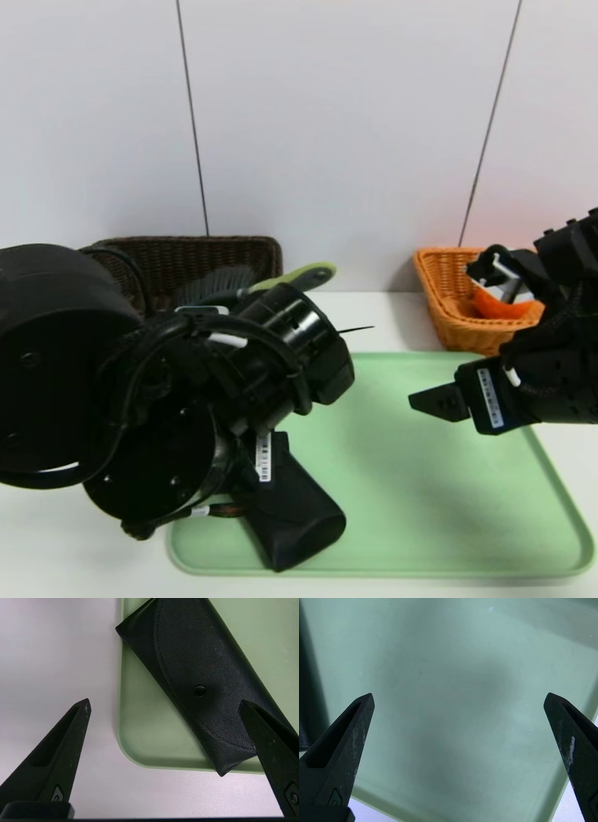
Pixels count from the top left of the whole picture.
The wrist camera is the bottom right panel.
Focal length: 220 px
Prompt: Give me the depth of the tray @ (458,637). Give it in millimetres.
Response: 225 mm

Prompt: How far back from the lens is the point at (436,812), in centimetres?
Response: 22.0 cm

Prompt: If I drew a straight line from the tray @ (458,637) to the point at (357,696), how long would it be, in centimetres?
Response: 12.0 cm

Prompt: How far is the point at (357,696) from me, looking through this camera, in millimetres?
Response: 229 mm

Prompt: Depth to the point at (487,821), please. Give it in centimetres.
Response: 21.6 cm

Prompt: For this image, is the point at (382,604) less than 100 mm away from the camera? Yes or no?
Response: no

